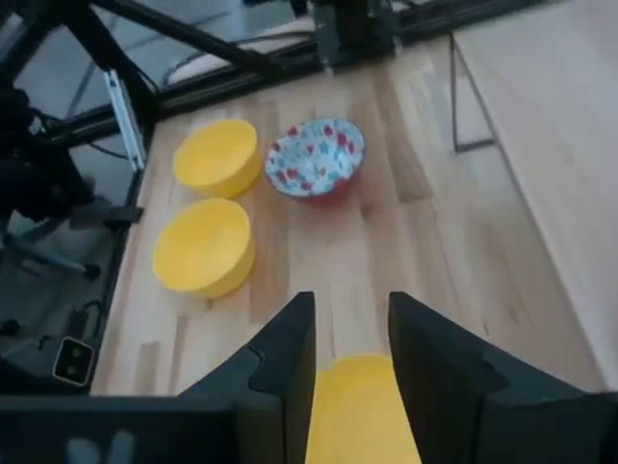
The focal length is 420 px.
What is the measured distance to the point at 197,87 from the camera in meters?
0.712

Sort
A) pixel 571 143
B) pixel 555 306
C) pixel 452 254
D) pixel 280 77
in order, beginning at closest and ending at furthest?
1. pixel 571 143
2. pixel 555 306
3. pixel 452 254
4. pixel 280 77

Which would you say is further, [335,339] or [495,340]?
[335,339]

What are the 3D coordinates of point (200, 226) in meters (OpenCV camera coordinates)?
(-0.130, -0.007, 0.500)

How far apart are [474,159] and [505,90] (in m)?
0.164

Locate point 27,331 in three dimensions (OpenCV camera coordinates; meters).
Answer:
(-1.131, 0.401, 1.669)

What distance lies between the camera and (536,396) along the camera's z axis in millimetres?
56

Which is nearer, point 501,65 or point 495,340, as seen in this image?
point 501,65

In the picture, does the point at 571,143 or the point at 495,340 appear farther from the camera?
the point at 495,340

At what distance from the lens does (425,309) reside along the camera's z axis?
0.302 feet

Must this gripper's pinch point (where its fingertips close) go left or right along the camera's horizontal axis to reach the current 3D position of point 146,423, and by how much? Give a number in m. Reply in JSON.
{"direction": "left", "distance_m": 0.026}

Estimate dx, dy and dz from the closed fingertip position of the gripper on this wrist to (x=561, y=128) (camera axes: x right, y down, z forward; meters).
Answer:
(0.161, -0.090, 0.173)

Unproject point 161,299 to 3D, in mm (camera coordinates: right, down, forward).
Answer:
(-174, 80, 494)

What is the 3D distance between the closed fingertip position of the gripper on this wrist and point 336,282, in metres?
0.331

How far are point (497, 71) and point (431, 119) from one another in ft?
0.653

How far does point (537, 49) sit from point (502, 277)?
197mm

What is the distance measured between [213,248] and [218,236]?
0.054 feet

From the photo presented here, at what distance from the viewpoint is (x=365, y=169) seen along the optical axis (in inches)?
20.25

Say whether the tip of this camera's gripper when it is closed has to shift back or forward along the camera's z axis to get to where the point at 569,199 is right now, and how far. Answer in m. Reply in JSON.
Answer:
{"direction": "forward", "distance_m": 0.142}

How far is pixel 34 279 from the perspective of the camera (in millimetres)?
1835

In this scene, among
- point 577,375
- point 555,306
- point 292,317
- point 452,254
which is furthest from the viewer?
point 452,254

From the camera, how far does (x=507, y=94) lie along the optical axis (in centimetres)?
31.4

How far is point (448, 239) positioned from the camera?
0.428 m

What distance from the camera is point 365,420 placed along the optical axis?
1.144 ft

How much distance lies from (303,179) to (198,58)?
0.410 meters

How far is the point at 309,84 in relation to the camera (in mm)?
644

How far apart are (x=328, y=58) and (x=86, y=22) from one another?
0.343 m
